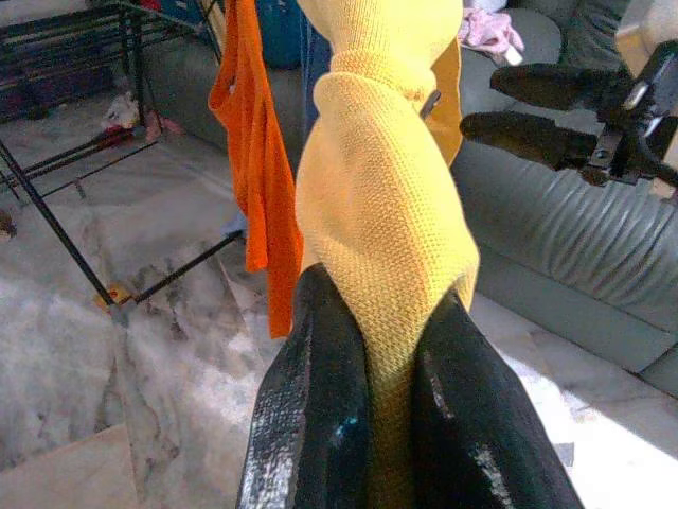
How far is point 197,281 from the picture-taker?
1.141 meters

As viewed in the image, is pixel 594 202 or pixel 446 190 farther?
pixel 594 202

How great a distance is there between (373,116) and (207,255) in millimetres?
1156

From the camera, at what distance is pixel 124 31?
1.329 metres

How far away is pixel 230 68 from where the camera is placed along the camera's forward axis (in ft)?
2.163

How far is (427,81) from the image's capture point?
0.392 feet

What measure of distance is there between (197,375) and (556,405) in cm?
78.9

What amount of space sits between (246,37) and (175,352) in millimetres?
708

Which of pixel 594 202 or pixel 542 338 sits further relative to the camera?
pixel 542 338

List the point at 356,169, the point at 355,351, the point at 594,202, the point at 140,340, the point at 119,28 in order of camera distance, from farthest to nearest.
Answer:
the point at 119,28, the point at 140,340, the point at 594,202, the point at 356,169, the point at 355,351

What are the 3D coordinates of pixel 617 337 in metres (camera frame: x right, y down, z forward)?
(0.581, 0.174, 0.908)

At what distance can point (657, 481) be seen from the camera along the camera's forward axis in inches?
32.80

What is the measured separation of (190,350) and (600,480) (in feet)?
2.931

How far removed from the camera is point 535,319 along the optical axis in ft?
3.368

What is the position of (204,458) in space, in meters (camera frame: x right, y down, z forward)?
(-0.267, 0.393, 0.831)

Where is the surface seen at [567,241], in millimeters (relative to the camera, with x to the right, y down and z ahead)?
(420, -27, 804)

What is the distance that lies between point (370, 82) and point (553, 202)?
0.795 meters

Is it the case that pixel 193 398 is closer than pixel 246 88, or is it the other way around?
pixel 246 88

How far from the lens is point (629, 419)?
3.003 feet

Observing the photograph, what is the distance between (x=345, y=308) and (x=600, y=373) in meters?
1.125

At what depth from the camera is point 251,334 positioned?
3.368ft

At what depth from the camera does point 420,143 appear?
87 mm

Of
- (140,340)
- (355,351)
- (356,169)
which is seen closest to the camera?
(355,351)
